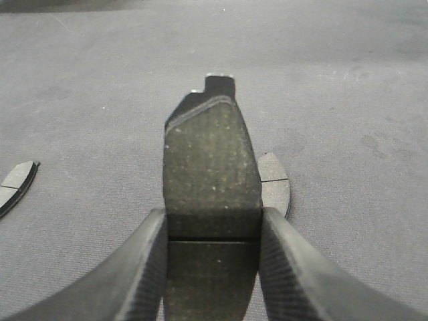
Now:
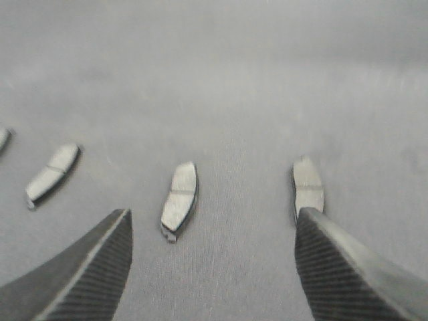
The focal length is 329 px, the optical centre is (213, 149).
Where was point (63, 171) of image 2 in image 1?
[17, 189]
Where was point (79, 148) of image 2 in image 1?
[35, 164]
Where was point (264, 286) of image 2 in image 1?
hidden
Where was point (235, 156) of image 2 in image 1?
hidden
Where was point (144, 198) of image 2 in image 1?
[106, 208]
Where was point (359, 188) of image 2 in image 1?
[324, 177]
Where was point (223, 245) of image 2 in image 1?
hidden
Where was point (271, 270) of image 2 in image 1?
hidden
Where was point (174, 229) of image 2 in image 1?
hidden
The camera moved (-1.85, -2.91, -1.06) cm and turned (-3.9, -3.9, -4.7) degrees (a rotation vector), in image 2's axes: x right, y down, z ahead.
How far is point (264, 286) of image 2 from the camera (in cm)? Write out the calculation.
Same point in image 1: hidden, so can't triangulate
Depth by eye ≈ 34.7 cm
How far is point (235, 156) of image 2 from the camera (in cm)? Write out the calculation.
Same point in image 1: hidden, so can't triangulate
Depth by eye ≈ 47.2 cm
